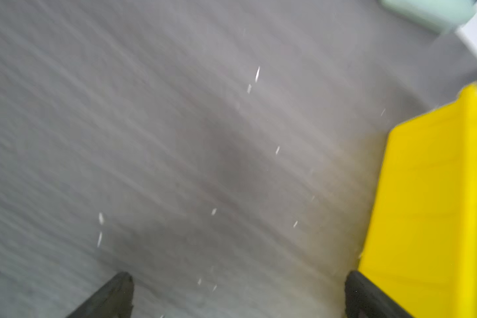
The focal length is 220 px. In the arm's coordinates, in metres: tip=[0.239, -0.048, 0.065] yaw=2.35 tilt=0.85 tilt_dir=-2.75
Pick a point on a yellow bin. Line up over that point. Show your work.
Yellow bin: pixel (453, 255)
Where the gripper would land: (196, 273)
Gap right in the picture ≈ 0.137 m
Gap up in the picture ≈ 0.009 m
Picture right, in the arm's axes = (cos(yaw), sin(yaw)) = (cos(2.35), sin(2.35)) = (-0.703, 0.711)
Picture up, in the arm's axes = (-sin(yaw), cos(yaw)) = (-0.711, -0.703)
Move = gap right × picture right + gap up × picture up = 0.137 × (-0.703, 0.711) + 0.009 × (-0.711, -0.703) = (-0.103, 0.091) m
Goal = tip + move = (0.239, -0.048) + (-0.103, 0.091) = (0.136, 0.043) m
Distance to move = √((-0.103)² + 0.091²) = 0.137 m
Lined up already (within 0.02 m)? 0.137 ≥ 0.02, so no
